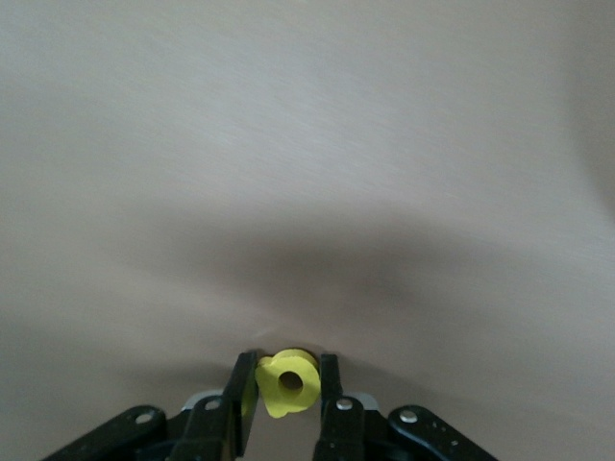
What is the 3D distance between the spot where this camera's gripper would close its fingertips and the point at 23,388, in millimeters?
120

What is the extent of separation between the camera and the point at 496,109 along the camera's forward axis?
0.483ft

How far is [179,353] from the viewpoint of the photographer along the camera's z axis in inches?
6.42

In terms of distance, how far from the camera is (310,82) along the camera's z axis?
0.148 m

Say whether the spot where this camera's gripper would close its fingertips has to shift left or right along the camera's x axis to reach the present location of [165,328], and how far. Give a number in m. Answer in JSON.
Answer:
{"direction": "left", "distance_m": 0.053}

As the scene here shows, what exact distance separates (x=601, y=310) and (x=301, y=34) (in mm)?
169

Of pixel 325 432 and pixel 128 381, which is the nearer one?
pixel 325 432

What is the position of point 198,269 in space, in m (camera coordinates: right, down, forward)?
(-0.048, 0.015, 0.158)

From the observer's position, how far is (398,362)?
0.528ft

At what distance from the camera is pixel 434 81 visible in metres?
0.147

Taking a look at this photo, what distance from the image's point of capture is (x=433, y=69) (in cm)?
14.6

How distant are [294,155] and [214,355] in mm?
93

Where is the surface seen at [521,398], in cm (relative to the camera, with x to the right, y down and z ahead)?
(9.2, 7.1, 16.1)

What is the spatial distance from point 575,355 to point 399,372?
7.5 centimetres

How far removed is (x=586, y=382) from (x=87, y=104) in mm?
241

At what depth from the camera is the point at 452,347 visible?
15.9cm

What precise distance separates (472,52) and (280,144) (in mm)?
84

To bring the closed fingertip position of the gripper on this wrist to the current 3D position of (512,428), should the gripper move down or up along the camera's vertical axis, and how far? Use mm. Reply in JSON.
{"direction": "down", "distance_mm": 24}

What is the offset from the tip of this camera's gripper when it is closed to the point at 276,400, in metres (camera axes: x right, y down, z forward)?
(-0.003, 0.004, -0.015)

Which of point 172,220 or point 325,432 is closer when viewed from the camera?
point 325,432

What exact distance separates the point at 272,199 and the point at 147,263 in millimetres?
61

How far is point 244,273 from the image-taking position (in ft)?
0.519

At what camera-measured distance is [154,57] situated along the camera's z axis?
0.149 meters

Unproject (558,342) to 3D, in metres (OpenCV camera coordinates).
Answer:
(0.106, 0.046, 0.158)
